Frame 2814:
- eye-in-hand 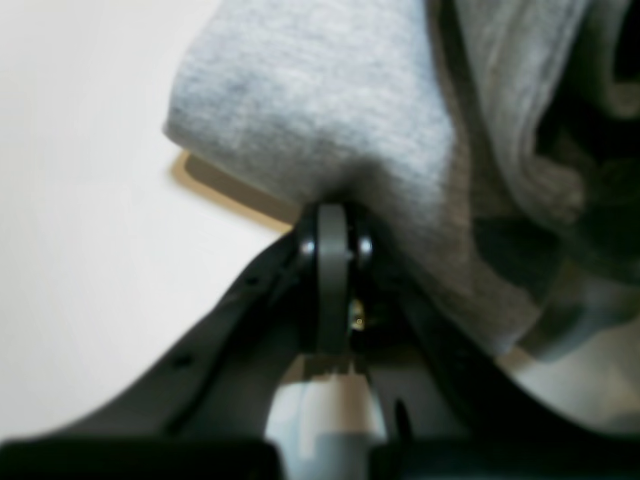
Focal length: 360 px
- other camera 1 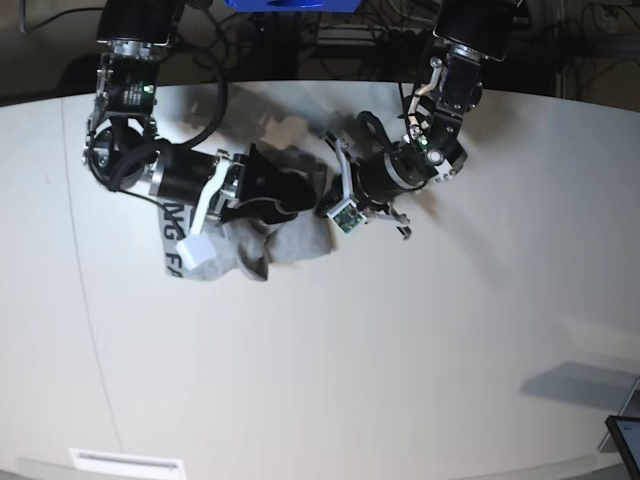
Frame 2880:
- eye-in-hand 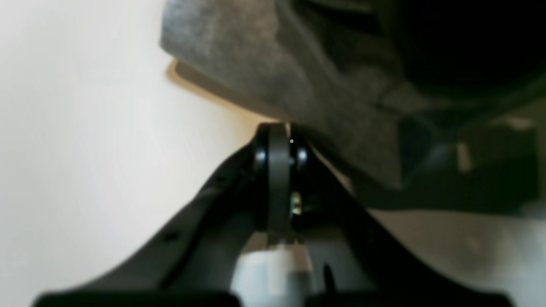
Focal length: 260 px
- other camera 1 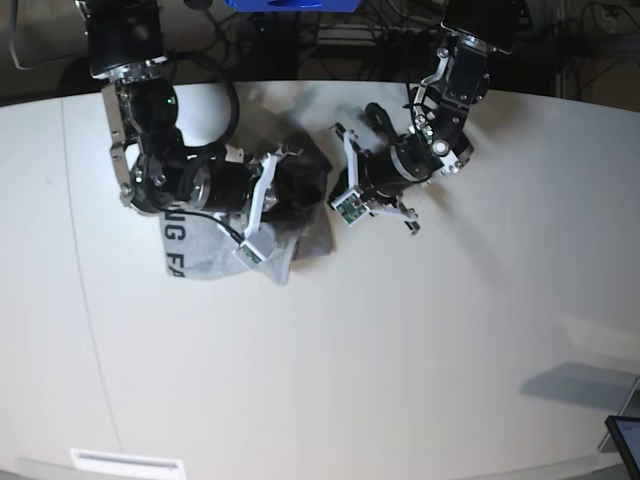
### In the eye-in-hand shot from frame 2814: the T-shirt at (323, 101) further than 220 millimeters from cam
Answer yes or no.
No.

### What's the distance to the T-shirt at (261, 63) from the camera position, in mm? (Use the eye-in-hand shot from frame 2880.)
It's roughly 110 millimeters from the lens.

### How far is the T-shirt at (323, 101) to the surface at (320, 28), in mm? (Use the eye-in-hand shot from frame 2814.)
It comes to 22 millimeters.

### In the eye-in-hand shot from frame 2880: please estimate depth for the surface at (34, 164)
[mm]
Approximately 125 millimeters.

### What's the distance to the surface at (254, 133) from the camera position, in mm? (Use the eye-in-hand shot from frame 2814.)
The surface at (254, 133) sits about 104 millimeters away.

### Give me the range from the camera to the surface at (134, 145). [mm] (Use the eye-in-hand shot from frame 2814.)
Looks like 130 millimeters.

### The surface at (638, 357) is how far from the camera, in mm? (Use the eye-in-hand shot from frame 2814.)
111 millimeters.

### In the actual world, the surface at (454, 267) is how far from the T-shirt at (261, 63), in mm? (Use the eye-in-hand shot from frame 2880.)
120 millimeters

